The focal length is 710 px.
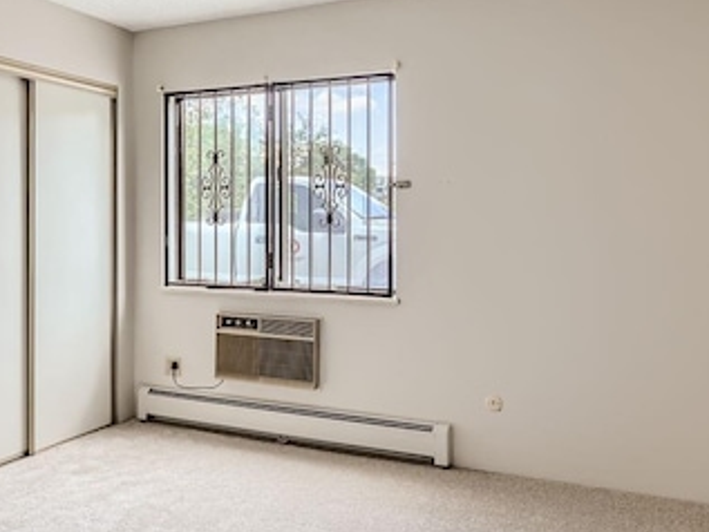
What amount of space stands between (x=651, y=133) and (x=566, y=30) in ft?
2.12

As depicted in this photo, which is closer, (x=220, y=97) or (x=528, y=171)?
(x=528, y=171)

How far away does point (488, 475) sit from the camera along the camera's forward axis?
3.72 m

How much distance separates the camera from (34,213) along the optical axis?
3866 millimetres

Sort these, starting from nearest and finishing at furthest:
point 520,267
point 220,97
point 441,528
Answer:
point 441,528 < point 520,267 < point 220,97

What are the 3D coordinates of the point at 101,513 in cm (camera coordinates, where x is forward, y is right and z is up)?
(316, -111, -107)

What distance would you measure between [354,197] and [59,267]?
176 cm

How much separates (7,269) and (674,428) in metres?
3.42

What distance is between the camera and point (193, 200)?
449cm

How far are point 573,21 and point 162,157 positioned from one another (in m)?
2.60

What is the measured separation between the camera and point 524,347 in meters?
3.63

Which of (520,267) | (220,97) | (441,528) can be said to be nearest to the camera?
(441,528)

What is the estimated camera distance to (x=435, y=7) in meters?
3.70

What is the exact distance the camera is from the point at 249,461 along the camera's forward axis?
385 centimetres

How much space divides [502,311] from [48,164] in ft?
8.65

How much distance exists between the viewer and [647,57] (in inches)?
130

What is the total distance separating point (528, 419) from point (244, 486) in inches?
56.6

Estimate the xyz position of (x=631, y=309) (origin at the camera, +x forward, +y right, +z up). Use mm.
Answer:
(3414, 1300, -197)

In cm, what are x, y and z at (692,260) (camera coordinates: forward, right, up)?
(330, 153, 3)

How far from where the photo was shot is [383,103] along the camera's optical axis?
3.89 m

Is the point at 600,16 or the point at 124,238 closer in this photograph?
the point at 600,16

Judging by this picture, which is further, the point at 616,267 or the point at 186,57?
the point at 186,57

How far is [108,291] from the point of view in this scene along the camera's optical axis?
4.47 m
